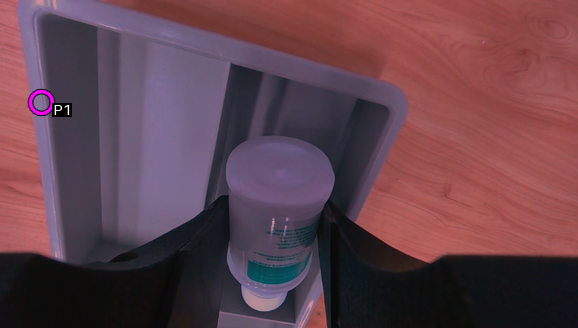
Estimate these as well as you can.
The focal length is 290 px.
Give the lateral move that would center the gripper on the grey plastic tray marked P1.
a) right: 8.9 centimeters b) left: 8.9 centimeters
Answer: b) left: 8.9 centimeters
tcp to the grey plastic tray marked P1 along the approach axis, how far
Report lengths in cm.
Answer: 0.8 centimeters.
